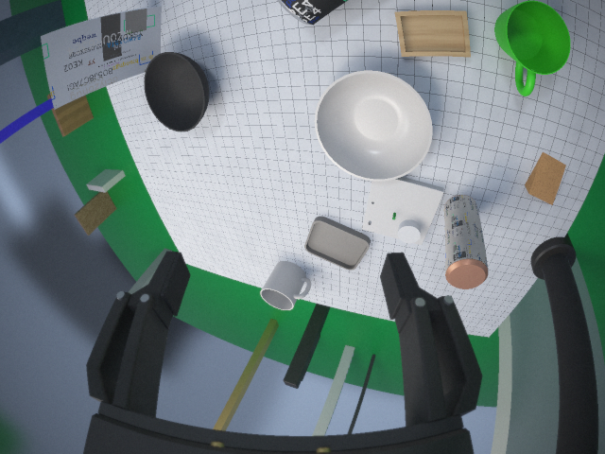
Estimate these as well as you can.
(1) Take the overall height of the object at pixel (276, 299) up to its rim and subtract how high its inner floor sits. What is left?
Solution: ~8 centimeters
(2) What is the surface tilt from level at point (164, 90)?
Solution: ~48 degrees
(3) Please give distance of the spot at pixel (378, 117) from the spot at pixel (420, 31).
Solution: ~12 centimeters
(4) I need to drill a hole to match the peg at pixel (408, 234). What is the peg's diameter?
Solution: ~4 centimeters
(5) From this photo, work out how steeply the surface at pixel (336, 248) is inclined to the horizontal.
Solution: ~0 degrees
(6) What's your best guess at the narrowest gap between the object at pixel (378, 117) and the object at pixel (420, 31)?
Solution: ~3 centimeters
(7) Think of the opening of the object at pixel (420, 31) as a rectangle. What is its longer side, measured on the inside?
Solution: ~7 centimeters
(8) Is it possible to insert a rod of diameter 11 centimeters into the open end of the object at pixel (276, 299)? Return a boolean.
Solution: false
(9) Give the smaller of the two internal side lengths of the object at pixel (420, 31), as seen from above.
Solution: ~4 centimeters
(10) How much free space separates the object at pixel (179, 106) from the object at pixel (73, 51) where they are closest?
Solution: ~2 centimeters
